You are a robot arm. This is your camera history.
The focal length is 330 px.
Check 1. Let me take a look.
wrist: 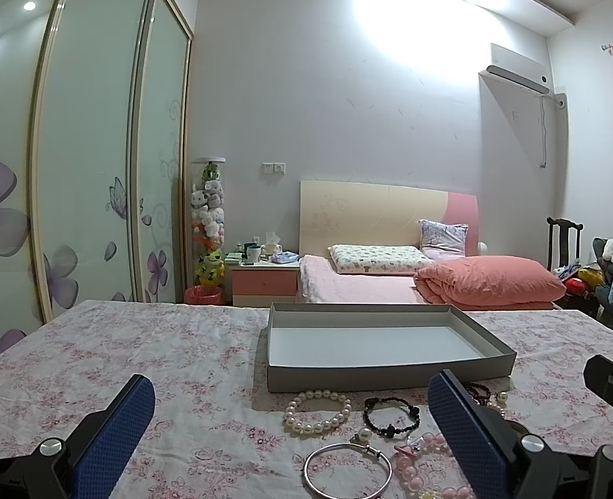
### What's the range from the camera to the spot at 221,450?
0.24 metres

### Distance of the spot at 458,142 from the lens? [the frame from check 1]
2.49 metres

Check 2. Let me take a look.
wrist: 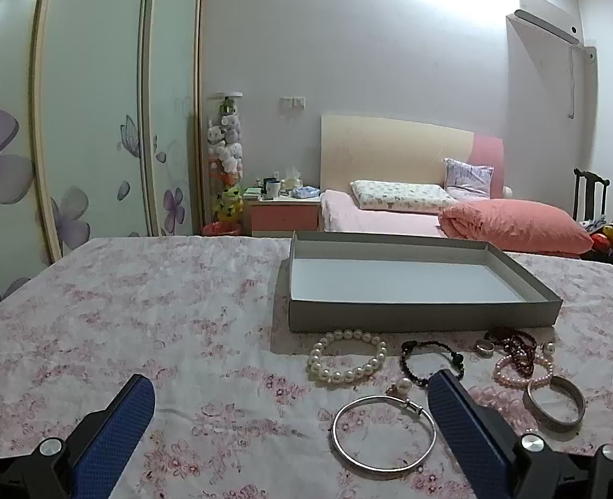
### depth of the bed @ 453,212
1.58 metres

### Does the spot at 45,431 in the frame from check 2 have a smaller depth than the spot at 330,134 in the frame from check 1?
yes

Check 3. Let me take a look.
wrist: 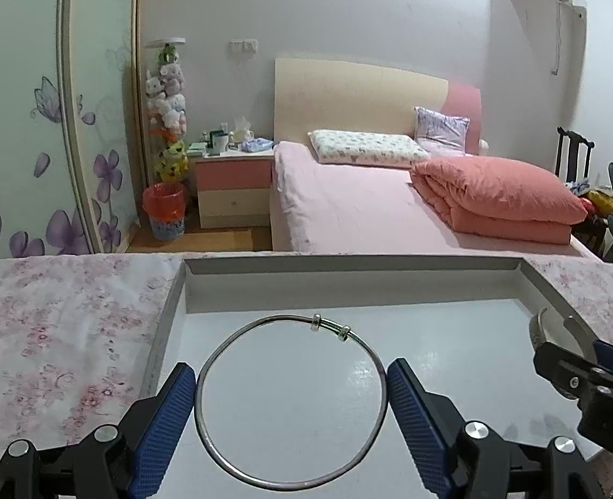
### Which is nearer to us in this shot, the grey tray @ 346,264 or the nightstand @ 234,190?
the grey tray

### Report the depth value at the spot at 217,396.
0.18 metres

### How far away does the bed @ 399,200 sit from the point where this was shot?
1.35 metres

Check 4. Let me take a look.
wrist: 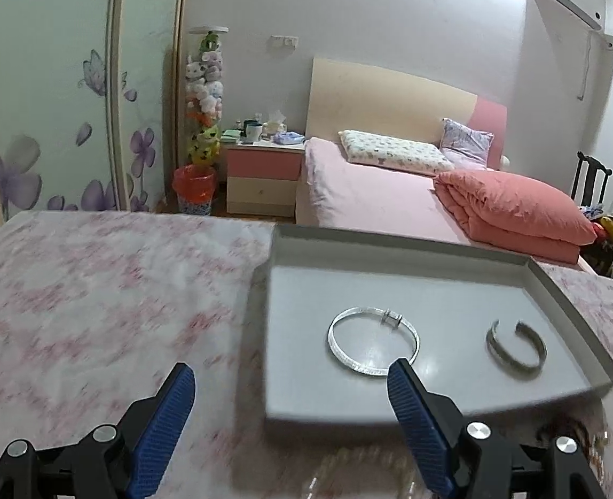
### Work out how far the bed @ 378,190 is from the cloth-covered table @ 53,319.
1.41 metres

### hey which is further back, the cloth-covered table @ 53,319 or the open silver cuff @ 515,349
the open silver cuff

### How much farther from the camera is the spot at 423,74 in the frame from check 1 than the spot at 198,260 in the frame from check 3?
2.14 metres

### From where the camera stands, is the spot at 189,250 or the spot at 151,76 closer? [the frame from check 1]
the spot at 151,76

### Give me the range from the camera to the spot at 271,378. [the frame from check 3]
0.19 metres

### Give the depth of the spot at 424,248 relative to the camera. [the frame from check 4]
0.34 metres

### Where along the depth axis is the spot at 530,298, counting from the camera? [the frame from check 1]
1.30 metres

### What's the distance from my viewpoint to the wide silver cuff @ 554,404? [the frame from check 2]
0.20 metres

